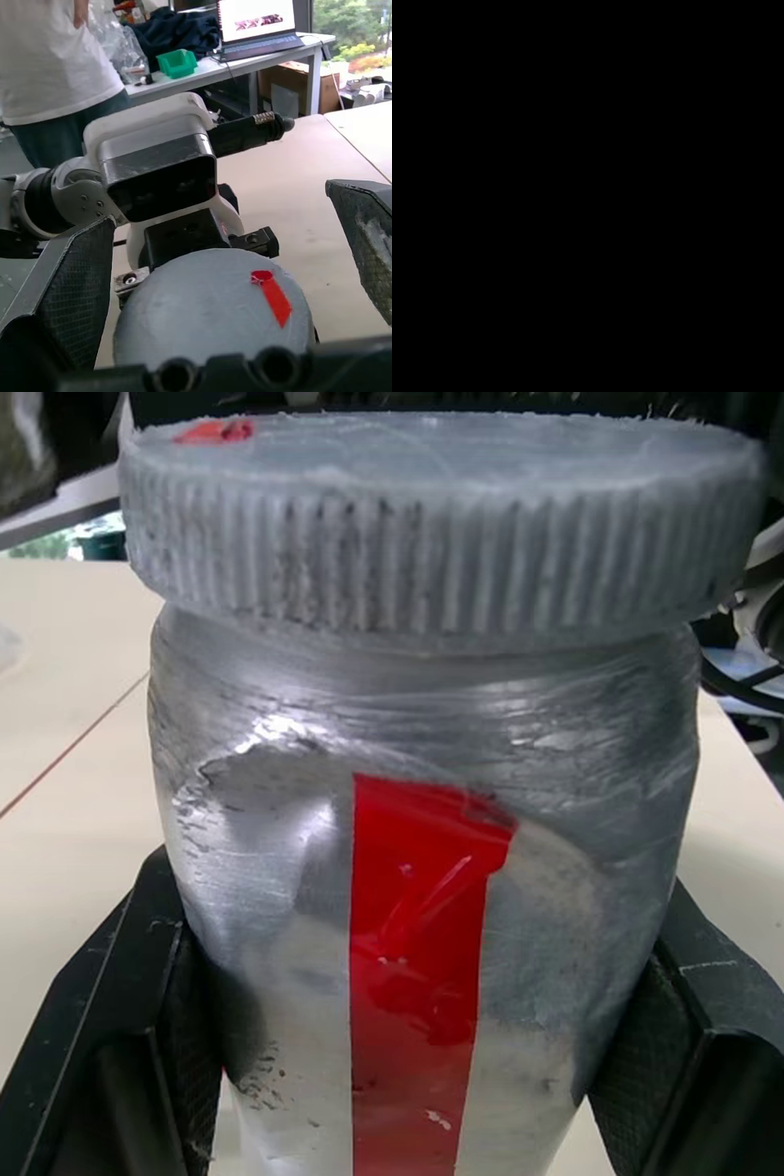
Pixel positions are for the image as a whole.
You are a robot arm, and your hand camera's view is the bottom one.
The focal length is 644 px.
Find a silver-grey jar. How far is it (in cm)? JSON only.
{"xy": [423, 930], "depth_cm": 5.5}
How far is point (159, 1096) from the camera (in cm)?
6.1
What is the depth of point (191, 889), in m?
0.063
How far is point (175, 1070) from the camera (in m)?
0.062
